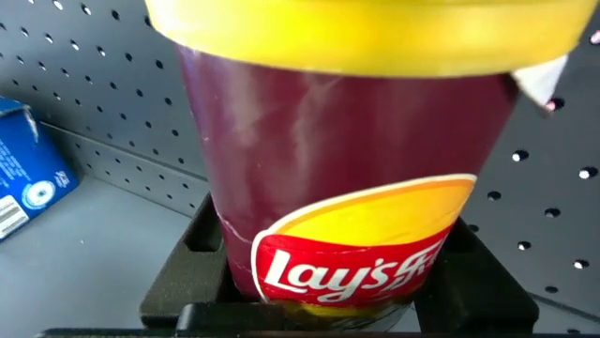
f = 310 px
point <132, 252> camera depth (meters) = 0.292
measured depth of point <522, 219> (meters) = 0.157
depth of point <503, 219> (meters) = 0.162
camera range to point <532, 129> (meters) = 0.134
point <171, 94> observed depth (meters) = 0.230
